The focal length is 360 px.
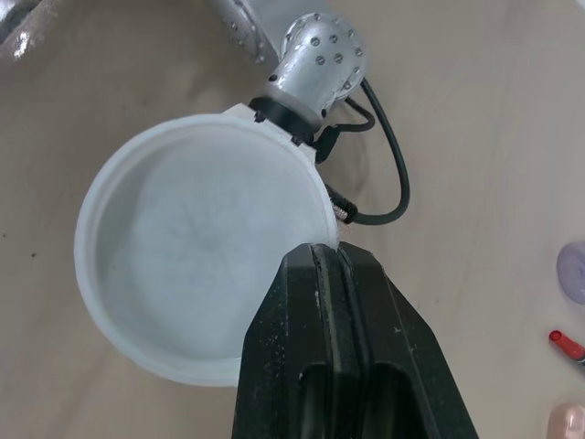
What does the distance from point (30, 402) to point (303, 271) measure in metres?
0.201

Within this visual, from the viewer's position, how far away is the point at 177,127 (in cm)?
9.4

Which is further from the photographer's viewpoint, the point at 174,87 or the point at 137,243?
the point at 174,87

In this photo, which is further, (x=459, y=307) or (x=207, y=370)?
(x=459, y=307)

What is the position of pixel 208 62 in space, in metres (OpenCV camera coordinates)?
(-0.063, -0.117, 0.264)

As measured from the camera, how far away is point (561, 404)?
0.334m

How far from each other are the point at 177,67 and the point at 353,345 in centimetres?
25.2

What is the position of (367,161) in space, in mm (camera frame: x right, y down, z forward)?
(62, -49, 300)

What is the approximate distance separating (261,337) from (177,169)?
5.9cm

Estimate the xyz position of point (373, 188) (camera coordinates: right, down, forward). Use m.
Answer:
(0.066, -0.026, 0.297)

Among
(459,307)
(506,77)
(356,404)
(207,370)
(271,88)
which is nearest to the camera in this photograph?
(356,404)

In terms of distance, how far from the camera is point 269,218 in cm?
11.2

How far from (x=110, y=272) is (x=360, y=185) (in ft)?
0.743

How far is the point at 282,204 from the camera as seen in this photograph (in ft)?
0.361

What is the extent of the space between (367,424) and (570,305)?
41.7 cm

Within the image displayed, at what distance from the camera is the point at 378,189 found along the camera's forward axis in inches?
11.76

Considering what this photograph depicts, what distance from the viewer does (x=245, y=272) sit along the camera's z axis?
0.112 meters

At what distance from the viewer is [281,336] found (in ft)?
0.204

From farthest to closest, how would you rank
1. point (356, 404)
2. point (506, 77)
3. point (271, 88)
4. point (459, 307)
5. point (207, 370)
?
1. point (506, 77)
2. point (459, 307)
3. point (271, 88)
4. point (207, 370)
5. point (356, 404)

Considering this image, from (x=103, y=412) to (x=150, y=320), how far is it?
0.142 meters

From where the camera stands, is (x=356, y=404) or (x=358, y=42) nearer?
(x=356, y=404)

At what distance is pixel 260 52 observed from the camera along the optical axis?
0.246 metres

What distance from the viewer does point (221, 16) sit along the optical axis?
26.7cm
